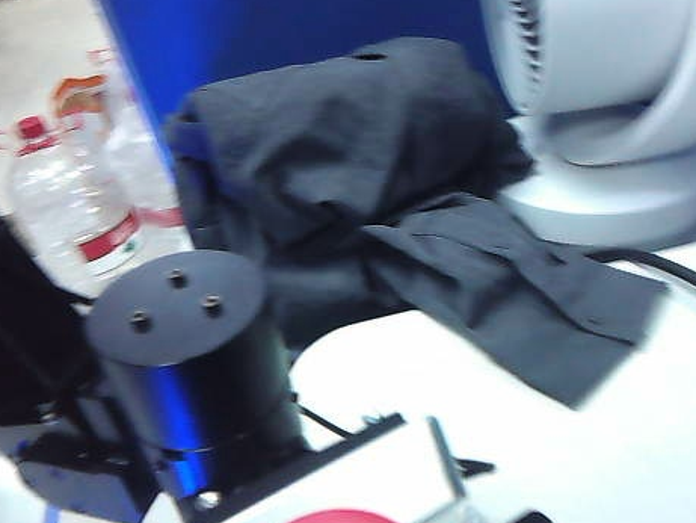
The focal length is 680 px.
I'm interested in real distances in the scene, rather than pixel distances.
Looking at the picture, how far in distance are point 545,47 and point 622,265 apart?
0.498 feet

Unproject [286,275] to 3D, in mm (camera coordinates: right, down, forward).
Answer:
(-42, 10, 478)

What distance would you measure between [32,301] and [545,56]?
33.8 centimetres

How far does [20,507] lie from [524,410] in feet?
0.99

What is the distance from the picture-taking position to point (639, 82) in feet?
1.51

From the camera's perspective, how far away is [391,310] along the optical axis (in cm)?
46.9

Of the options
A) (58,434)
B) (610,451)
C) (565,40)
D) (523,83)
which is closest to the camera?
(58,434)

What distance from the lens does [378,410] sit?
0.40 meters

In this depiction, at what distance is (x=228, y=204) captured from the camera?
18.93 inches

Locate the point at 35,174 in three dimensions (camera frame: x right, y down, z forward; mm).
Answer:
(-450, -125, 1047)

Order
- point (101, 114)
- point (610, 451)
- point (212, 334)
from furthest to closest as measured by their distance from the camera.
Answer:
point (101, 114), point (610, 451), point (212, 334)

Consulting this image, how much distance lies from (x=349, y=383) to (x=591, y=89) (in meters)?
0.26

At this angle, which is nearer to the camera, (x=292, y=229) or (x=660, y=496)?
(x=660, y=496)

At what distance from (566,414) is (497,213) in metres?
0.15

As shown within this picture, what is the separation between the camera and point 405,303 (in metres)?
0.46

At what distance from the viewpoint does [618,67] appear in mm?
447

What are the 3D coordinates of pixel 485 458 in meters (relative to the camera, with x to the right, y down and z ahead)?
(0.072, 0.103, 0.352)

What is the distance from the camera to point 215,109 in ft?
1.48

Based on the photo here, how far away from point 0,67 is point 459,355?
104.37 inches

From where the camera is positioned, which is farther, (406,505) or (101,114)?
(101,114)

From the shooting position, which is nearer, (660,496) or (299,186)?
(660,496)

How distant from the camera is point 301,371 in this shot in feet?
1.42

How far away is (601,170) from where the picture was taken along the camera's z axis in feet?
1.78
